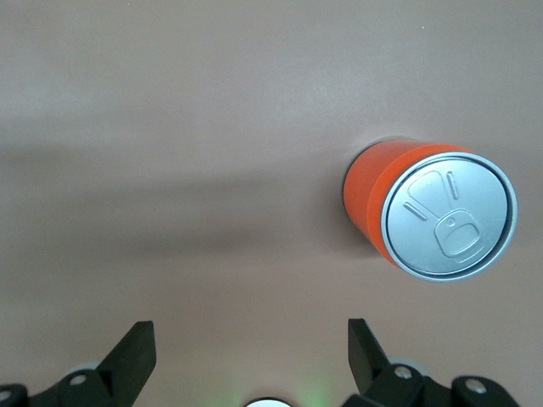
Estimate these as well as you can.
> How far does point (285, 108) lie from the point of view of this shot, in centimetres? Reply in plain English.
I'd estimate 57.0 cm.
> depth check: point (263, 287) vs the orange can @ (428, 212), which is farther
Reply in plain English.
The farther one is point (263, 287).
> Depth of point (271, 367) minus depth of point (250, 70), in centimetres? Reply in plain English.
It's 12.3 cm deeper.
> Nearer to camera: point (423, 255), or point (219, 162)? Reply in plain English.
It's point (423, 255).
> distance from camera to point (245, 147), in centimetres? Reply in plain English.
58.6 cm from the camera.
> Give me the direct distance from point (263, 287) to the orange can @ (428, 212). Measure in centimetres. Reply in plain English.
Close to 35.6 cm.
